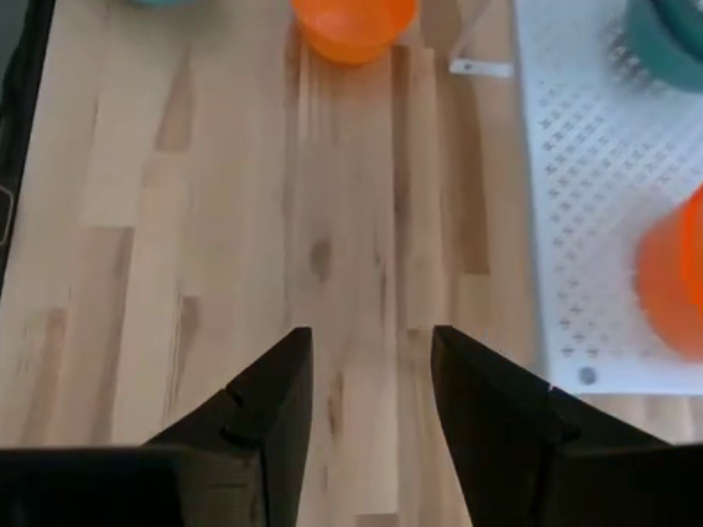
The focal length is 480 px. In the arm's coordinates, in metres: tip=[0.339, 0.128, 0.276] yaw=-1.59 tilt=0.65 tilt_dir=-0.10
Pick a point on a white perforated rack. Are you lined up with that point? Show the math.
White perforated rack: at (631, 139)
Going straight down, the gripper lands at: (322, 387)
Offset right in the picture ≈ 0.195 m
Offset up in the picture ≈ 0.155 m
Picture right, in the arm's axes = (cos(yaw), sin(yaw)) = (cos(-1.59), sin(-1.59)) = (-0.019, -1.000)
Picture up, in the arm's axes = (-sin(yaw), cos(yaw)) = (1.000, -0.019)
Move = offset right · picture right + offset up · picture up = 0.195 · (-0.019, -1.000) + 0.155 · (1.000, -0.019) = (0.151, -0.198) m
Goal = tip + move = (0.339, 0.128) + (0.151, -0.198) = (0.490, -0.070) m
Distance to move = √(0.151² + (-0.198)²) = 0.249 m
Lined up (within 0.02 m)? 0.249 ≥ 0.02, so no
